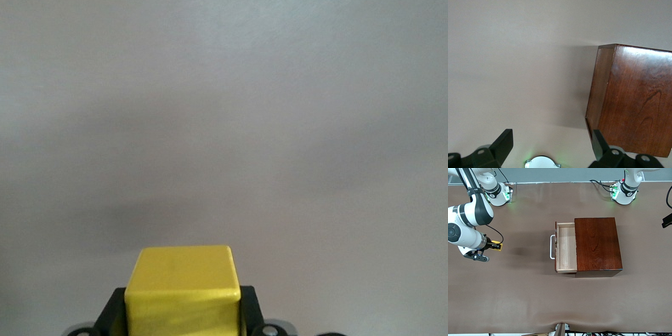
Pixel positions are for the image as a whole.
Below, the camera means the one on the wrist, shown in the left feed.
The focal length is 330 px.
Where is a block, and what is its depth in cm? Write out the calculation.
Location: (183, 304)
Opposite edges: (127, 319), (240, 313)
Apparent size = sqrt((240 - 127)^2 + (319 - 313)^2) = 113 px
Actual size ≈ 4.7 cm
Depth = focal length * actual size / apparent size = 330 * 4.7 / 113 = 13.7 cm
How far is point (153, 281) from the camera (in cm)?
14.4
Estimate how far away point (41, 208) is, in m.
0.353
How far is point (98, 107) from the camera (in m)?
0.319
